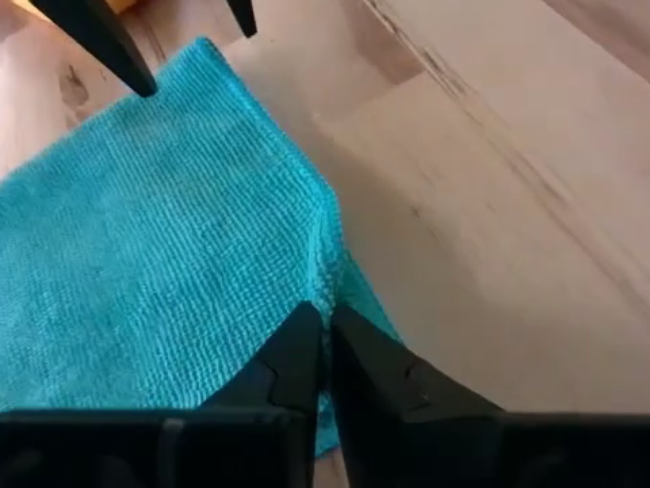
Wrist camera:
Which is nearest the camera out of the point at (371, 365) and the point at (286, 198)?
Answer:
Should be the point at (371, 365).
Distance of the point at (446, 237) from the lens? Use inches.
Answer:
Roughly 4.7 inches.
Does the gap between the lens and the point at (164, 359) exceed 4 inches? (Y/N)
Answer:
Y
Range to the point at (599, 46)? Use inches.
Answer:
Its depth is about 5.3 inches.
Camera distance of the point at (635, 396)? Use inches.
Answer:
That's 3.8 inches.
Could you check if the point at (317, 58) is closer to the camera than 10 inches? (Y/N)
Answer:
Y
The point at (635, 396) is how far from the point at (371, 365)? Use inches.
Answer:
It comes to 2.5 inches.
